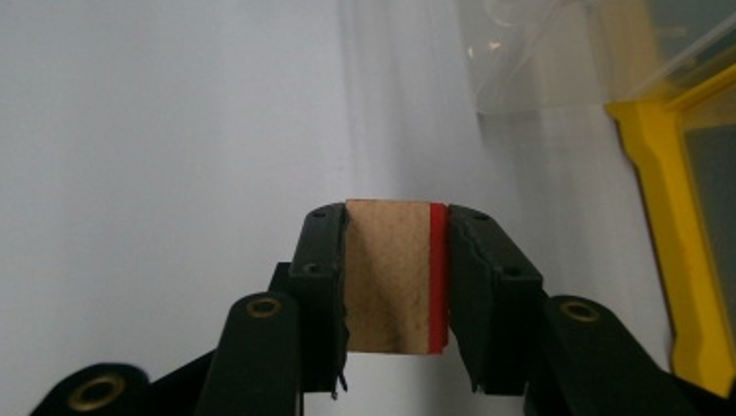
the wooden block seen at x=393, y=273 further than 21 centimeters from cam
Return a boolean. -> False
Distance of the surface at x=360, y=381 from the lens? Use a full sentence. -> In this image, the depth of the surface at x=360, y=381 is roughly 18.9 centimeters.
Checking: how far is the surface at x=517, y=160 from my camera right now? Use a full sentence. -> The camera is separated from the surface at x=517, y=160 by 21.3 centimeters.
What's the camera's distance to the surface at x=117, y=180? Use a full sentence. -> From the lens, the surface at x=117, y=180 is about 20.0 centimeters away.
What is the distance between the camera and the surface at x=630, y=115? Use a full sentence. -> The surface at x=630, y=115 has a depth from the camera of 20.2 centimeters.
Taking depth into account, what's the distance between the surface at x=683, y=166 and the wooden block seen at x=393, y=273? Reply in plain English. -> Straight-line distance, the surface at x=683, y=166 to the wooden block seen at x=393, y=273: 17.2 centimeters.
Could you tell me how far apart the surface at x=360, y=381 and the surface at x=235, y=69 really are? Use a full sentence. -> From the surface at x=360, y=381 to the surface at x=235, y=69 it is 16.2 centimeters.
